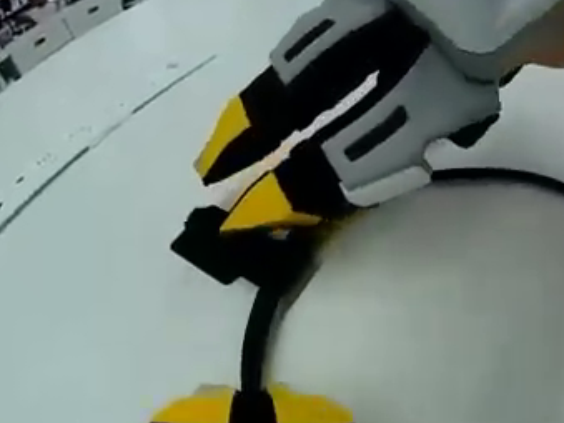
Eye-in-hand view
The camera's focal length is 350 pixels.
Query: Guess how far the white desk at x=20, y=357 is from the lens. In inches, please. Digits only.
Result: 5.7
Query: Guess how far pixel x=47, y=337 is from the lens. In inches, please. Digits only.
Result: 6.0
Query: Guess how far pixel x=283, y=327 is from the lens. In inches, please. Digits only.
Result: 5.6
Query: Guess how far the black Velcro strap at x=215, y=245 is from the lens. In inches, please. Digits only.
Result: 7.0
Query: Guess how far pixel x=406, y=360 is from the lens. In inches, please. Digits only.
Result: 4.9
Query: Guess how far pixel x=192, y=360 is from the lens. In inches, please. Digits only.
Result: 5.4
